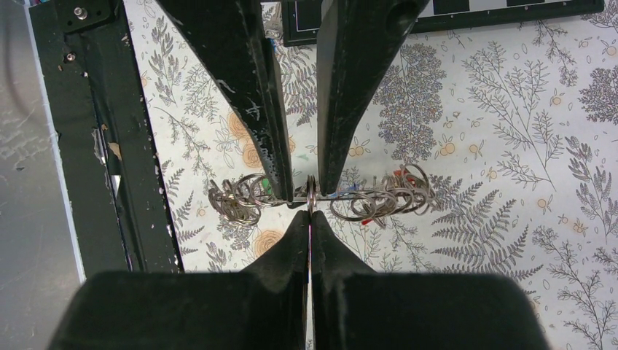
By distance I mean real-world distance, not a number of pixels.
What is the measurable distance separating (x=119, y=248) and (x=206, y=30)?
1.257 ft

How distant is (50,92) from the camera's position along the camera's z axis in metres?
0.391

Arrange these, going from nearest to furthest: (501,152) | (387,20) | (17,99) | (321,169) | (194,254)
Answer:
(387,20), (321,169), (501,152), (194,254), (17,99)

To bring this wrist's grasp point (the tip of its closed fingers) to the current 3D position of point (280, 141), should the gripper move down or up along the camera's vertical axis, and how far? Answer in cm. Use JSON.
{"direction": "up", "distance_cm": 3.1}

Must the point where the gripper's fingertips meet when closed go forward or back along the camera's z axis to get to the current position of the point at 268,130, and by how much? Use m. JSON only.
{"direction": "back", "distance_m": 0.050}

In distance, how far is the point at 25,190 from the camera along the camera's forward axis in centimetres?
39.2

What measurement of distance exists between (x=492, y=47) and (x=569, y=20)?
8.0cm

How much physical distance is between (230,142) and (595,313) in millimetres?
421

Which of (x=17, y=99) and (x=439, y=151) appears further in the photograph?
(x=17, y=99)

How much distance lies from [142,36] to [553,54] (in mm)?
465

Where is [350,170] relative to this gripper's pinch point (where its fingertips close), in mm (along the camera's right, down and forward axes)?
(44, -27, 198)

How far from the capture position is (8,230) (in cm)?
39.4

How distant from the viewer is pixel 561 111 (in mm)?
323

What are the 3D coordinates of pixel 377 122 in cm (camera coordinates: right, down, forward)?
(7.2, -6.1, 34.5)

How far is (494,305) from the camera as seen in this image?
31 mm

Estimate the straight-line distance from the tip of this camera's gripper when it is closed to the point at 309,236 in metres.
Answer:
0.038

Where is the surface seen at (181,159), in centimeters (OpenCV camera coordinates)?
(-15.4, -2.3, 37.1)

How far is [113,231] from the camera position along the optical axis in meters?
0.374

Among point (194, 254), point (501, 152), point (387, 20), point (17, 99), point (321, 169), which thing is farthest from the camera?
point (17, 99)

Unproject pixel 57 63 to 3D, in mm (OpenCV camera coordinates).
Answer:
(-319, -145, 391)

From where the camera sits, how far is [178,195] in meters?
0.370

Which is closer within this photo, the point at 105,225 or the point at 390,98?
the point at 390,98

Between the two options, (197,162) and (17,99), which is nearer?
(197,162)

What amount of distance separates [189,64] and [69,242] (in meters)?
0.262

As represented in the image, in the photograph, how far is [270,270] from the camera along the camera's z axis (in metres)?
0.078

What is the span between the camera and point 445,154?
1.102 feet

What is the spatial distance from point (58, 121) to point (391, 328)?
1.606 ft
